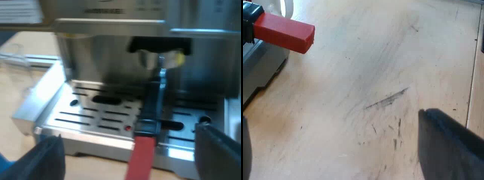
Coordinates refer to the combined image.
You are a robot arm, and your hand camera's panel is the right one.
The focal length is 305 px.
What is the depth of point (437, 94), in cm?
39.7
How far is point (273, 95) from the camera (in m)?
0.389
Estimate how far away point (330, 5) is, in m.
0.537
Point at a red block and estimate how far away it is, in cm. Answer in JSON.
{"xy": [284, 33], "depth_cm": 23.8}
